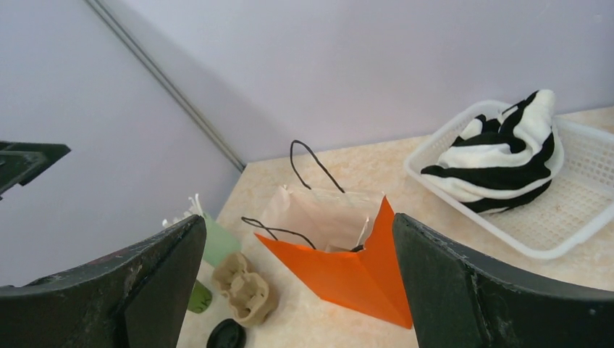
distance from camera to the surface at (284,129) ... 107.4 cm
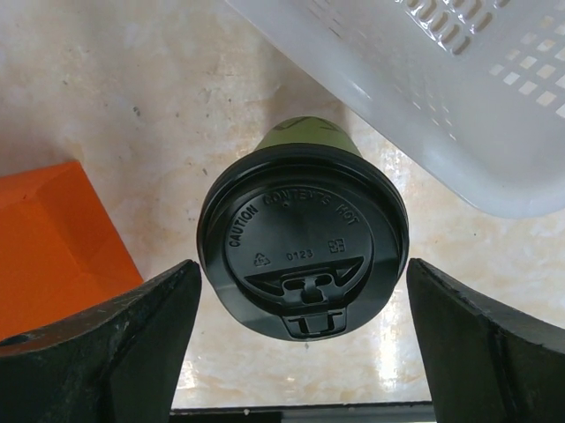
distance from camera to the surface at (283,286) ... 16.2 cm
